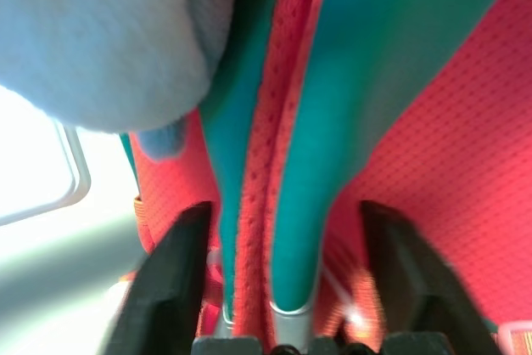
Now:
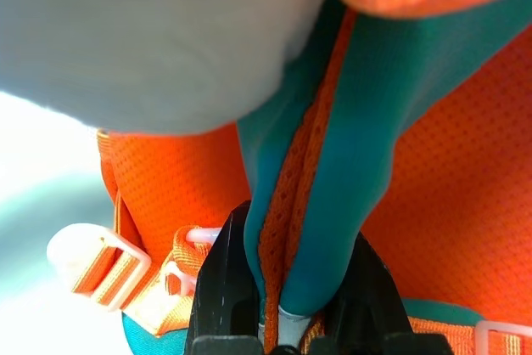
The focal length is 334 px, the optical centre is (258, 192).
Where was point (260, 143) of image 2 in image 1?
moved
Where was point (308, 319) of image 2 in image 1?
moved
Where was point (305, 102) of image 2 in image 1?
moved
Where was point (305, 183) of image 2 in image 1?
moved
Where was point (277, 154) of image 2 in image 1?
moved
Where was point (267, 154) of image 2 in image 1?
moved
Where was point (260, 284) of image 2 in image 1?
on the gripper
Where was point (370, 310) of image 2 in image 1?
on the gripper
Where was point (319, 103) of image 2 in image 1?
moved
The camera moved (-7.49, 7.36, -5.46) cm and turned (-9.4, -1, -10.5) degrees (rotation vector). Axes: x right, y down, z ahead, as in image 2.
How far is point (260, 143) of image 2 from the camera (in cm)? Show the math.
In image 1: it moved, so can't triangulate
Estimated depth ≈ 6.9 cm
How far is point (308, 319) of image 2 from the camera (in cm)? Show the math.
In image 1: it moved, so can't triangulate
Estimated depth ≈ 8.9 cm
